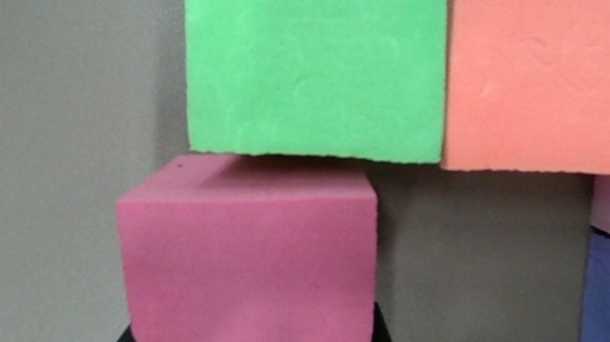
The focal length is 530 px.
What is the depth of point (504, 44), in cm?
11.6
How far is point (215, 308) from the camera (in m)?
0.121
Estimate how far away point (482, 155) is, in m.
0.119
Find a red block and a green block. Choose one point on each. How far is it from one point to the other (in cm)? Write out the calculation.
Red block: at (252, 293), depth: about 12.0 cm
Green block: at (318, 22), depth: about 11.7 cm
Gap in the image plane: about 6.3 cm
Depth gap = 12.0 - 11.7 = 0.3 cm
Total distance = sqrt(gap in the image plane^2 + depth gap^2) = sqrt(6.3^2 + 0.3^2) = 6.3 cm
